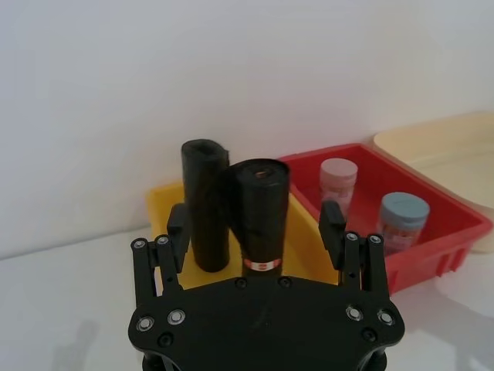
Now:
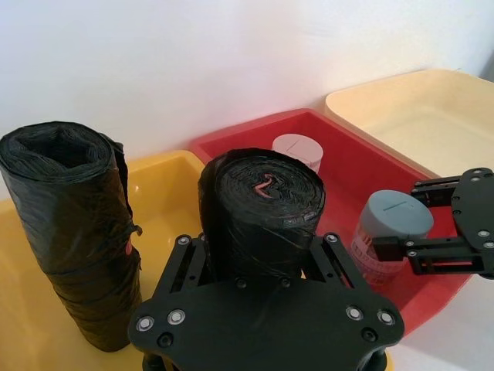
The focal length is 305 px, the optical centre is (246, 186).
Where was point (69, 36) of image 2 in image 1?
[205, 101]
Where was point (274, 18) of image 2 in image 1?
[327, 82]
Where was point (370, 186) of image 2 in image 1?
hidden
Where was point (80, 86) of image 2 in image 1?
[207, 126]
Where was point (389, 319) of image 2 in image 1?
on the gripper
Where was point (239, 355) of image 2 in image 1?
on the gripper
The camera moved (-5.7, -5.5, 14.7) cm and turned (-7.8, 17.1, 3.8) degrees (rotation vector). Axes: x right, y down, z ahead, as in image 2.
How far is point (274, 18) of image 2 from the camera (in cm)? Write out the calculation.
Match in image 1: (327, 82)
Lens distortion: small
With the camera's turn undone = (327, 82) rotated by (7.8, -17.1, -3.8) degrees = (227, 35)
Parallax in x = 227 - 274 = -47 px
Pixels from centre = 227 - 246 = -19 px
Depth = (focal length × move right - pixels from centre × move ahead) / parallax = (305 × (-5.7) - (-19) × 14.7) / (-47) = (-1738.5 - (-279.3)) / (-47) = -1459.2 / (-47) = 31.0 cm
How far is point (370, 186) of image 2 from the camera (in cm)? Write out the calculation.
Match in image 1: hidden, so can't triangulate
Estimated depth ≈ 35.7 cm
